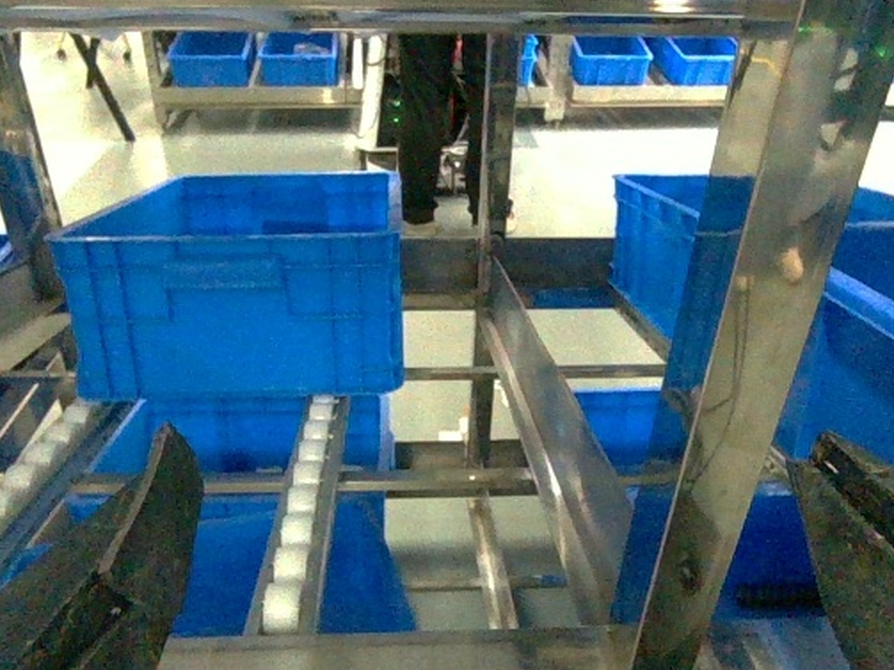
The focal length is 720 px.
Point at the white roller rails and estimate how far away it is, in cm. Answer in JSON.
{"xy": [299, 503], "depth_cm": 55.5}
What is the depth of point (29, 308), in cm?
101.5
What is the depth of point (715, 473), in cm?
31.4
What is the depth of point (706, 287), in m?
0.28
